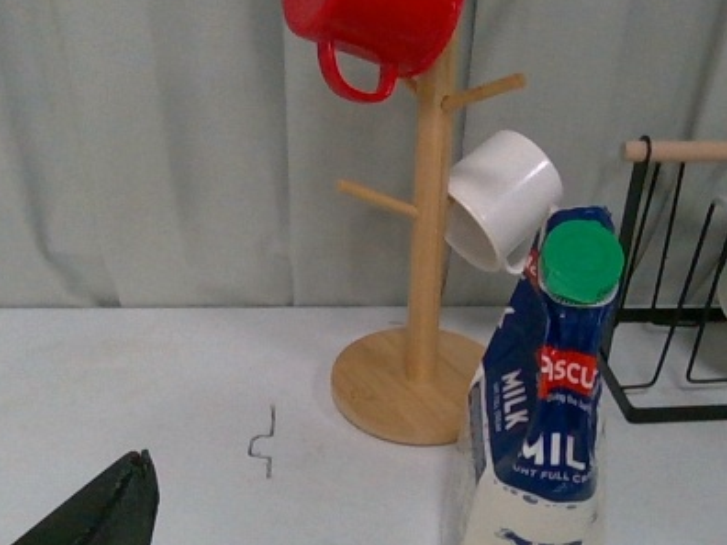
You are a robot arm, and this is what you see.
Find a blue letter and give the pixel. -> not found
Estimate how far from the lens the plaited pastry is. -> no plaited pastry visible
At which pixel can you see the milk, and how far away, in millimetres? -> (533, 478), 282 millimeters
